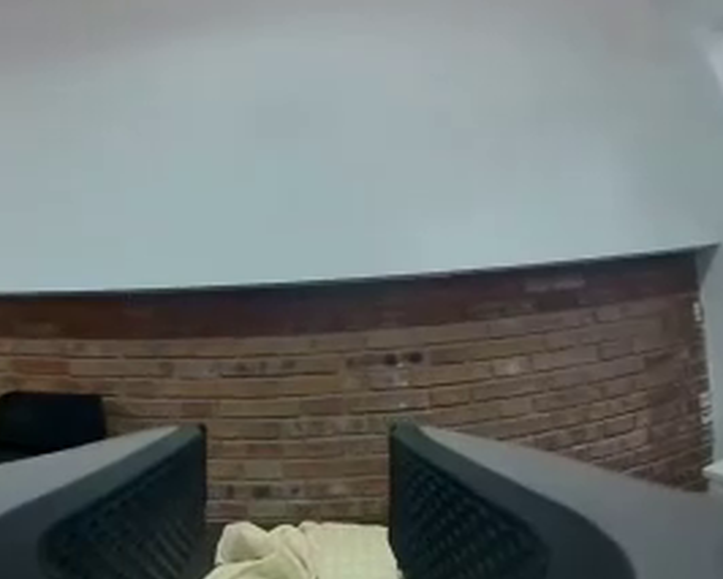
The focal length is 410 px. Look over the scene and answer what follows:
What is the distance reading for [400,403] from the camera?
1205mm

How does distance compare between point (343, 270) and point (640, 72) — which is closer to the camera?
point (343, 270)

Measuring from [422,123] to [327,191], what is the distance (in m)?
0.367

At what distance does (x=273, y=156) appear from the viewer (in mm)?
1127

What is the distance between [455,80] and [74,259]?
131.5cm

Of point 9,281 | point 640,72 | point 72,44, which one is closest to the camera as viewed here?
point 9,281

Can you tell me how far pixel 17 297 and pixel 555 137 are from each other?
181.2cm

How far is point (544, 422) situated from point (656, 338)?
1.658 feet

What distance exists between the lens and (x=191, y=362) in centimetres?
115.7

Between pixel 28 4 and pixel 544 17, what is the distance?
2086 millimetres

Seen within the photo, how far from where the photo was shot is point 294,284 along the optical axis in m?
1.117

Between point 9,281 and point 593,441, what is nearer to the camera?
point 9,281

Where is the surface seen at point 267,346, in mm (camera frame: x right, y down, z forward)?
(-271, 171, 1185)

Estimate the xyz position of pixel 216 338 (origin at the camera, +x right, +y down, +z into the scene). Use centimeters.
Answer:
(-42.7, 15.3, 117.3)

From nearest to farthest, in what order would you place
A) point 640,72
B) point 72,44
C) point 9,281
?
point 9,281
point 72,44
point 640,72

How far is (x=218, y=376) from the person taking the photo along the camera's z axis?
1.161 meters

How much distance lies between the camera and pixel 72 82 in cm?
108.8

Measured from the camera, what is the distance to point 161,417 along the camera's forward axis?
1.130 metres

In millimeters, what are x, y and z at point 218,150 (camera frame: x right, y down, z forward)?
(-418, -407, 1113)

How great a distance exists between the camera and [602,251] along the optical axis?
1199 mm

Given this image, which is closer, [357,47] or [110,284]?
[110,284]

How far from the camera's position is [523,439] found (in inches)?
48.30

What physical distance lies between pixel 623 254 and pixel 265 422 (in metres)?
1.200
